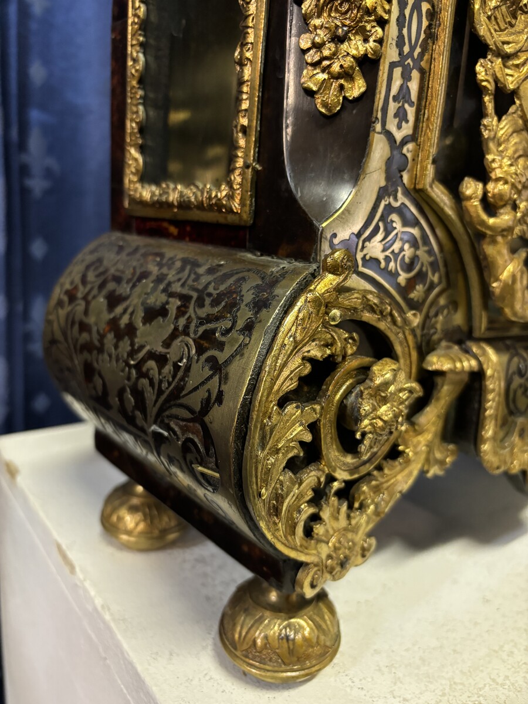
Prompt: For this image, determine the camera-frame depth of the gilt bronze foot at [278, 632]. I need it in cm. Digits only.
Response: 31.8

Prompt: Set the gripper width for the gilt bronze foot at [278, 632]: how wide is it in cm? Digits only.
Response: 4.6

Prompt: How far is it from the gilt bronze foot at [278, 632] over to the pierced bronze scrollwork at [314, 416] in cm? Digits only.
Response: 9.0

